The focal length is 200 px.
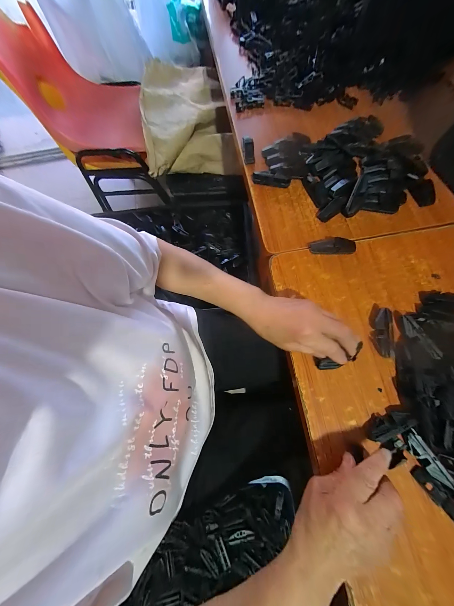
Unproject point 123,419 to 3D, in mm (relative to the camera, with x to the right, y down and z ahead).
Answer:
(-96, 109, 190)

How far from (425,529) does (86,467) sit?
0.395 m

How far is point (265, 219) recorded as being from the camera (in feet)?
1.262

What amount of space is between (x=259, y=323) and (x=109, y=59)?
1.106 metres

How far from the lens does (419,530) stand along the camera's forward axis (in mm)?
251

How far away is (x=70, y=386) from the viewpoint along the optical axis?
15.9 cm

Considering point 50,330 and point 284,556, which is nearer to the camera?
point 50,330

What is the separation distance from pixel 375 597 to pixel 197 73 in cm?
135.5

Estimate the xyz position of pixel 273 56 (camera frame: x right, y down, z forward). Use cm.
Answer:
(10.9, -58.1, 48.1)

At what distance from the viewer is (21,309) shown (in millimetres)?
140

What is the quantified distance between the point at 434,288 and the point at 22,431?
52.2 centimetres

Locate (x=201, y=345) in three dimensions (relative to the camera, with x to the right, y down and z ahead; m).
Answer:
(-0.049, 0.082, 0.394)

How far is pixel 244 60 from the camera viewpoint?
53.4cm

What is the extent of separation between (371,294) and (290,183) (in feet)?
0.842

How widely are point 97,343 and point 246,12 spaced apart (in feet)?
3.099

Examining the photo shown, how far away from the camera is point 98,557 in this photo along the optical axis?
0.150 m

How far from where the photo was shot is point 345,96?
1.507ft

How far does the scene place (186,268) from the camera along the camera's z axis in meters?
0.328

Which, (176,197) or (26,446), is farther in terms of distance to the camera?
(176,197)

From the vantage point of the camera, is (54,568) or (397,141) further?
(397,141)

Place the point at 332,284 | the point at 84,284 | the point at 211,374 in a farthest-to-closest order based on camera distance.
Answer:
1. the point at 211,374
2. the point at 332,284
3. the point at 84,284

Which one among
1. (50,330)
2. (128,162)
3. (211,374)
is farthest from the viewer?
(128,162)

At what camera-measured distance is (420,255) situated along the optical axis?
0.354 meters
